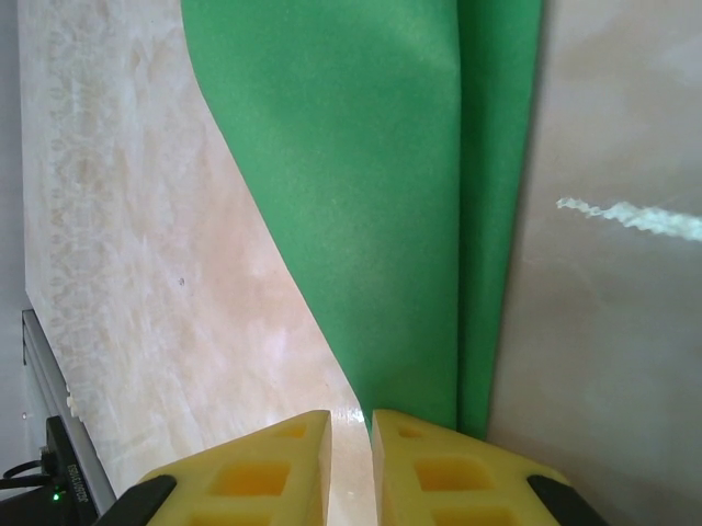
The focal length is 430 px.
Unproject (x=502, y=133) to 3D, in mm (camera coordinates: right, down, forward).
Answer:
(26, -23, 73)

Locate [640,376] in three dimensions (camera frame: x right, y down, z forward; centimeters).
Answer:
(4.2, 1.6, 6.2)

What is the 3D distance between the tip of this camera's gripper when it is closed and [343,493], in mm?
29

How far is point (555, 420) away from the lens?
0.071 meters

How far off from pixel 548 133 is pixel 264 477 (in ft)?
0.240

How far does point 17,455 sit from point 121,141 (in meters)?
0.593

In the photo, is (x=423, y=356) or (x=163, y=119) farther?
(x=163, y=119)

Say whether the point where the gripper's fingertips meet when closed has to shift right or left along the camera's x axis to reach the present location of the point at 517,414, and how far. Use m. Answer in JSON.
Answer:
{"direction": "right", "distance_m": 0.029}

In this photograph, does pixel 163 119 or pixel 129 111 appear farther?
pixel 129 111

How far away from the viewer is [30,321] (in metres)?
0.512

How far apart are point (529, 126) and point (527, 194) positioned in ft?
0.037

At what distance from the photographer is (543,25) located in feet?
0.225

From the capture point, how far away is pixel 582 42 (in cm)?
6.5

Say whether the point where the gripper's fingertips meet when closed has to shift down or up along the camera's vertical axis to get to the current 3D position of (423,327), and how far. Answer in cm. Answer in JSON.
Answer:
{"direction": "up", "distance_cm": 2.3}

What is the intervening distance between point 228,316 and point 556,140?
115 millimetres

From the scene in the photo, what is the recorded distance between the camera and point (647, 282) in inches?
2.38

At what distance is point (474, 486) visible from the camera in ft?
0.227

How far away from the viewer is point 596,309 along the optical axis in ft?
0.215

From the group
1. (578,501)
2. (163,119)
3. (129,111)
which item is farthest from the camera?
(129,111)

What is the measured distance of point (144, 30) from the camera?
188 millimetres

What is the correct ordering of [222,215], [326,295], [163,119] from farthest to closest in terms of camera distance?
[163,119] > [222,215] > [326,295]

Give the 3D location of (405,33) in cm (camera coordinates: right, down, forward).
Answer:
(1.0, -4.4, 8.1)

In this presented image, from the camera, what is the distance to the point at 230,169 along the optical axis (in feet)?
0.463

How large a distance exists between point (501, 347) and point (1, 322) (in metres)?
0.645

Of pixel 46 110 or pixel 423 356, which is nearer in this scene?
pixel 423 356

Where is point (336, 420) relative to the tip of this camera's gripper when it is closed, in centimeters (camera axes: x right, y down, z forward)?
(-0.5, 0.4, 1.8)

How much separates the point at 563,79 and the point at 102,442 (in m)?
0.331
